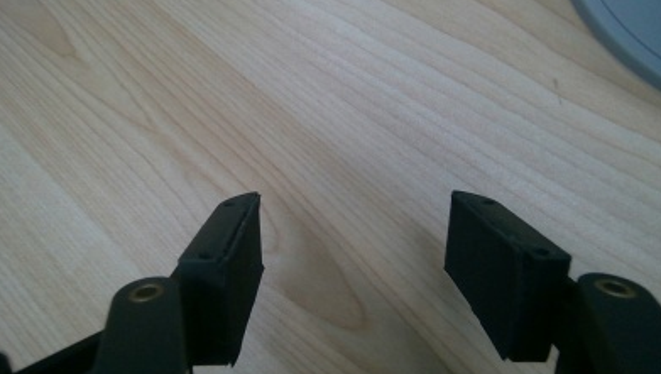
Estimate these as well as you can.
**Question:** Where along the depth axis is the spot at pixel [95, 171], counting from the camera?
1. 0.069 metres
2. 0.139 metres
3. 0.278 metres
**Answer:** 2. 0.139 metres

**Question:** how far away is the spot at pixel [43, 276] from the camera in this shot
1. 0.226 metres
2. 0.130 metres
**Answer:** 2. 0.130 metres

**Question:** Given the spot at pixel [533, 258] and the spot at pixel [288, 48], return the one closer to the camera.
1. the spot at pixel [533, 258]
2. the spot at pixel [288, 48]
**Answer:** 1. the spot at pixel [533, 258]

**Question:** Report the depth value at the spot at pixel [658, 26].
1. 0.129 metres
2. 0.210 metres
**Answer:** 1. 0.129 metres

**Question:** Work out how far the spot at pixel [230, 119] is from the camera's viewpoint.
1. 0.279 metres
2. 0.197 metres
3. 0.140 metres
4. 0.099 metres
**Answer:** 3. 0.140 metres

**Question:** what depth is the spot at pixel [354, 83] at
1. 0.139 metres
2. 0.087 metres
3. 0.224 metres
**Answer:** 1. 0.139 metres

